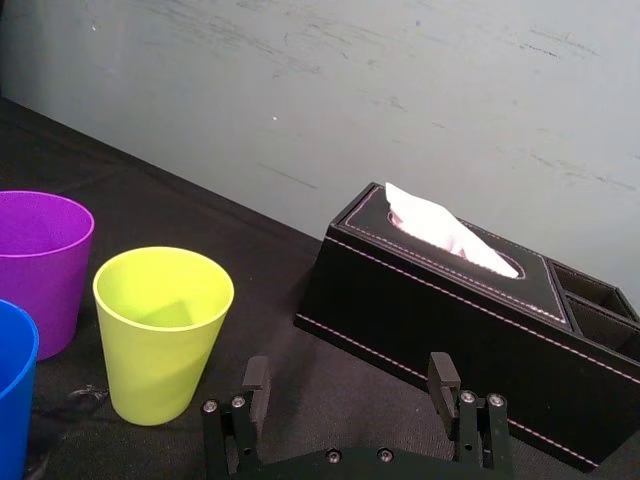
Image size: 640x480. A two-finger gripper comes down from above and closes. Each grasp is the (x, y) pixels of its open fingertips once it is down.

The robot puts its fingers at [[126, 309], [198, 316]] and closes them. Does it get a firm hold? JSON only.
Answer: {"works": false, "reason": "too_narrow"}

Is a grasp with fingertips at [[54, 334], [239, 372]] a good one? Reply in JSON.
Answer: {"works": true}

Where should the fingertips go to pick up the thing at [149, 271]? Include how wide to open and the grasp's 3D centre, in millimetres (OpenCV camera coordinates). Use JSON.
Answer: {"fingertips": [[67, 321], [243, 332]], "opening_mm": 86, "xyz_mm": [-84, 42, 204]}

